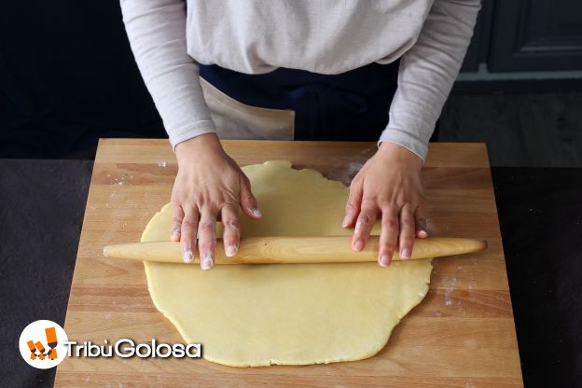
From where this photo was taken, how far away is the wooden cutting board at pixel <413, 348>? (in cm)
116
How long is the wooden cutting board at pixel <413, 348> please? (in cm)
54
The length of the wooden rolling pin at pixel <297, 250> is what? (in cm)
47
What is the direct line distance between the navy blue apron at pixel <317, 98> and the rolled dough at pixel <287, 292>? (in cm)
29
